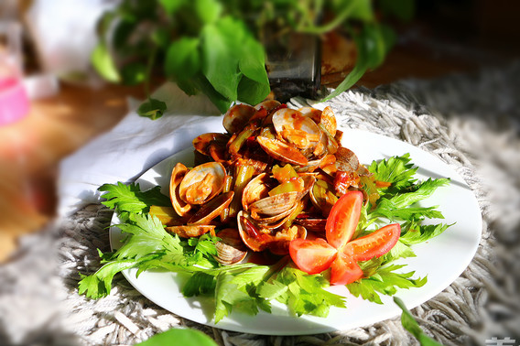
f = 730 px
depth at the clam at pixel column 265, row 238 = 46.6cm
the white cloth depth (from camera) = 55.8cm
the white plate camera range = 43.3cm
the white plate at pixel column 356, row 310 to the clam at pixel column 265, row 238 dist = 7.6cm
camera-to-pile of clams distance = 48.2cm
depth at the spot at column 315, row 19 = 25.5cm
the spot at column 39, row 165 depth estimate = 24.7cm
